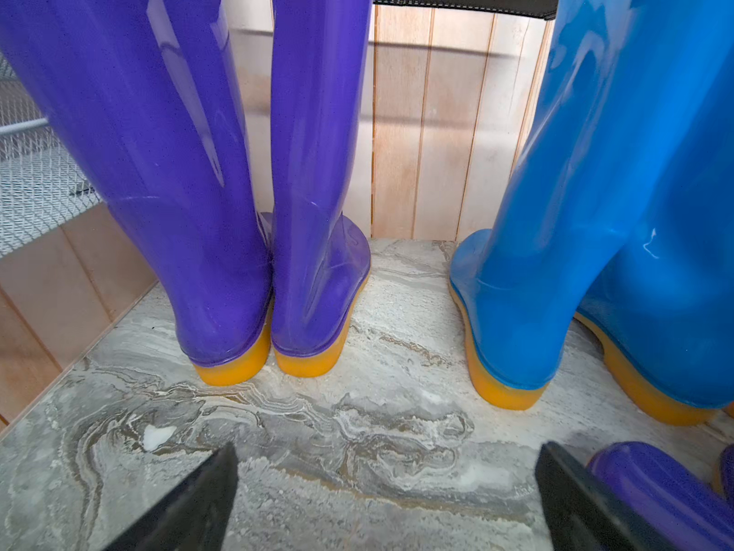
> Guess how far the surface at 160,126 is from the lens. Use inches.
6.1 in, roughly.
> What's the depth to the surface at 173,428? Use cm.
Roughly 22.5 cm from the viewpoint.
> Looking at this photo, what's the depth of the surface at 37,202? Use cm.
About 19.6 cm from the camera.
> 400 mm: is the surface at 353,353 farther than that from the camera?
no
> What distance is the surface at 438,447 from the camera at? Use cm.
Looks like 21.0 cm.
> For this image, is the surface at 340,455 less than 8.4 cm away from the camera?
no
